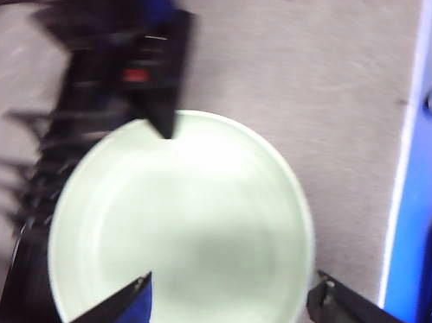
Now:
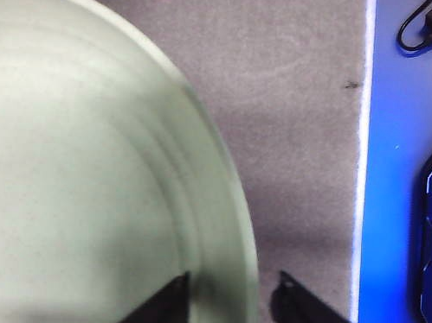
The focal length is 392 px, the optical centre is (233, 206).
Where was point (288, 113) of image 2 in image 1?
[348, 118]
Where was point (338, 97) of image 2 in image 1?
[388, 109]
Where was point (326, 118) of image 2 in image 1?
[378, 124]
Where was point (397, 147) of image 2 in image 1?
[416, 196]
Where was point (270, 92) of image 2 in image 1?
[335, 102]
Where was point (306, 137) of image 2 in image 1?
[360, 137]
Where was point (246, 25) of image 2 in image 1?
[321, 51]
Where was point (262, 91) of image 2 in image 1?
[329, 100]
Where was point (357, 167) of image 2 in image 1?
[398, 162]
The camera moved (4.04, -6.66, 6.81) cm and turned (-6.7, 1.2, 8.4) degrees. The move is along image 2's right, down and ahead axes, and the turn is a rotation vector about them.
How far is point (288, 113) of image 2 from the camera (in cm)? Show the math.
Match in image 1: (348, 118)
Lens distortion: small
Corrected for the turn = (348, 118) rotated by (6.7, -1.2, -8.4) degrees = (325, 53)
Disparity in y = 53 − 113 = -60 px
Pixels from centre = 53 − 206 = -153 px
Depth = (focal length × move down − pixels from centre × move ahead) ÷ disparity = (392 × (-6.66) − (-153) × 6.81) ÷ (-60) = (-2610.72 − (-1041.93)) ÷ (-60) = -1568.79 ÷ (-60) = 26.1 cm
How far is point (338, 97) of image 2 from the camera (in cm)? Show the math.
Match in image 1: (388, 109)
Lens distortion: small
Corrected for the turn = (388, 109) rotated by (6.7, -1.2, -8.4) degrees = (365, 38)
Disparity in y = 38 − 97 = -59 px
Pixels from centre = 38 − 206 = -168 px
Depth = (focal length × move down − pixels from centre × move ahead) ÷ disparity = (392 × (-6.66) − (-168) × 6.81) ÷ (-59) = (-2610.72 − (-1144.08)) ÷ (-59) = -1466.64 ÷ (-59) = 24.9 cm
